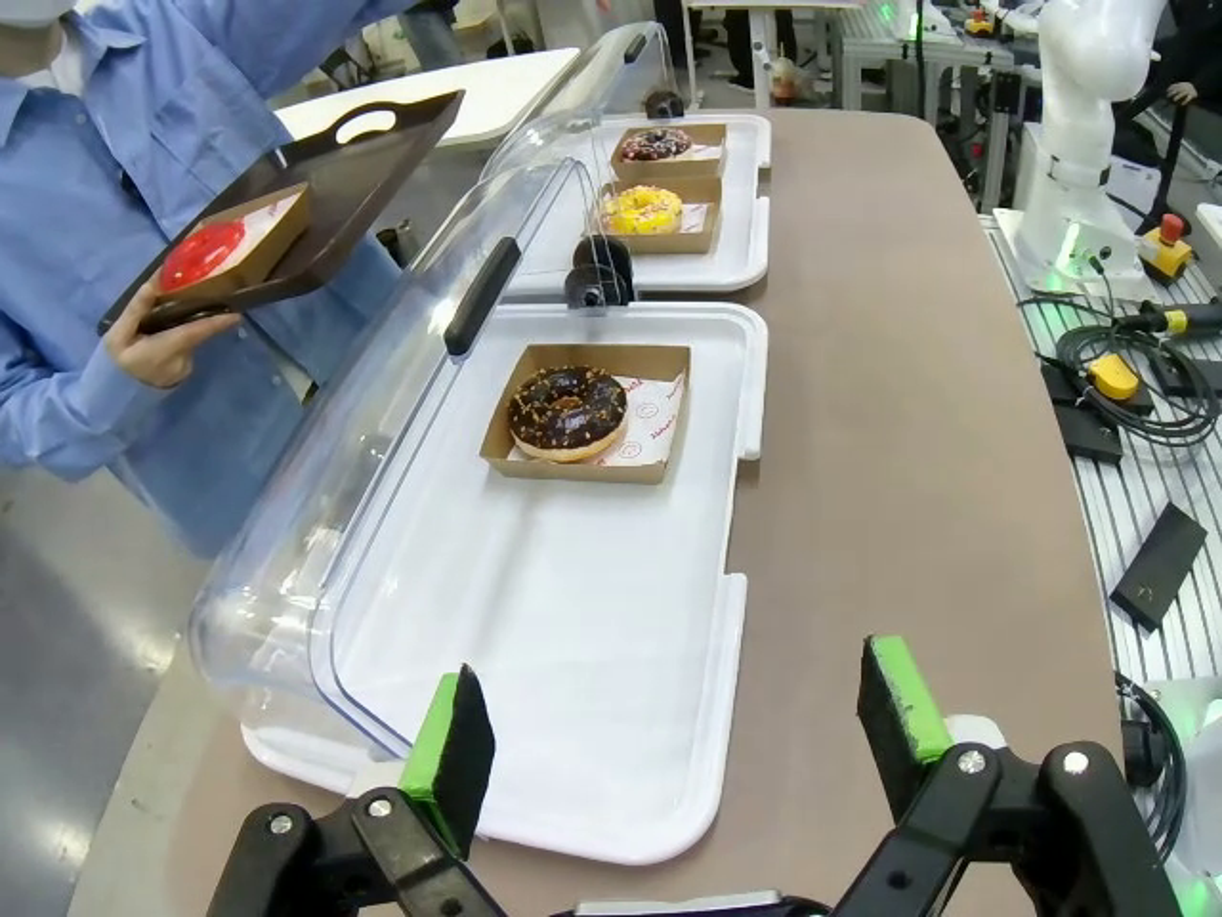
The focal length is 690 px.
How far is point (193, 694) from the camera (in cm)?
141.3
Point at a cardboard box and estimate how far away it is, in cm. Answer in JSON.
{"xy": [646, 362], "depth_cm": 56.5}
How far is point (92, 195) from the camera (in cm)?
43.5
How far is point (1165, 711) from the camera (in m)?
0.41
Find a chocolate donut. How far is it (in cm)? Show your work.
Pixel: (569, 409)
Opposite edges: (508, 414), (625, 414)
Apparent size = 625 - 508 = 117 px
Physical size: about 9.0 cm
Distance from the camera = focal length * physical size / apparent size = 690 * 9.0 / 117 = 53.1 cm
